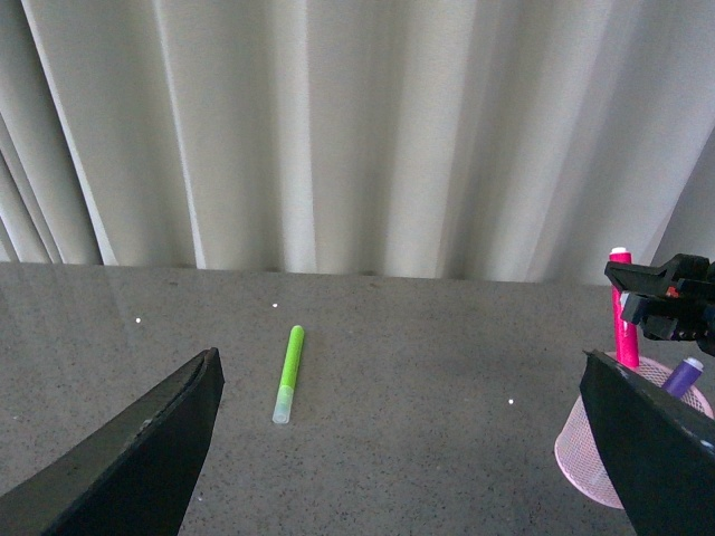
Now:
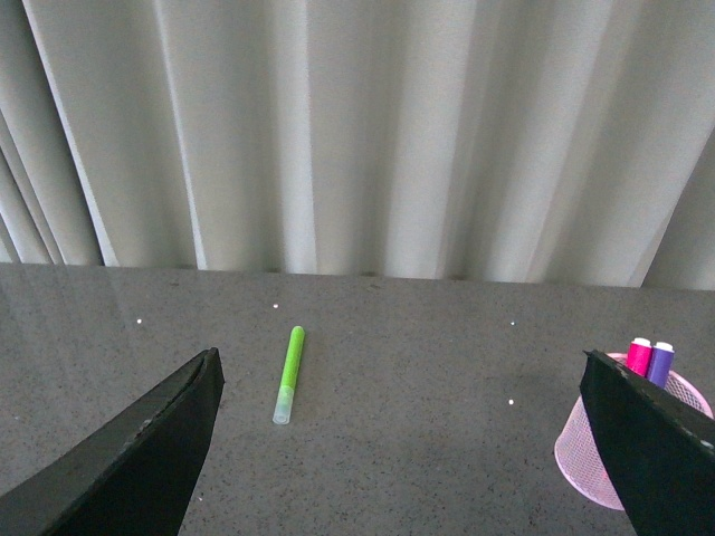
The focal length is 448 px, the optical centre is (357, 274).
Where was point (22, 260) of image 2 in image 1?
[21, 260]
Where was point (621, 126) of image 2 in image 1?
[621, 125]
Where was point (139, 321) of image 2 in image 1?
[137, 320]
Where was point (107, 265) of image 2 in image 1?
[106, 264]
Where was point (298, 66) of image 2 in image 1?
[298, 65]
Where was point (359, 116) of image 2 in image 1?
[358, 115]
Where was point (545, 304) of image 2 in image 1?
[545, 303]
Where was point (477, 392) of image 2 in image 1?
[477, 391]
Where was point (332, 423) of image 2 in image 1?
[331, 423]
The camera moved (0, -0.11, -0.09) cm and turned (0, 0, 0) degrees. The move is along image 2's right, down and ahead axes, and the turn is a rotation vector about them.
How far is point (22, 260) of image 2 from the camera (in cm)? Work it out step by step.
In image 1: (21, 260)
Lens distortion: small
With the camera's turn undone = (21, 260) rotated by (0, 0, 0) degrees = (21, 260)
Disparity in x = 21 - 22 = -1 px, too small to triangulate
Depth ~ 64.6 cm
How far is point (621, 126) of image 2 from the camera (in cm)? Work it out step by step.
In image 1: (621, 125)
Lens distortion: small
With the camera's turn undone = (621, 125) rotated by (0, 0, 0) degrees = (621, 125)
Disparity in y = 125 - 126 = -1 px, too small to triangulate
Depth ~ 57.1 cm
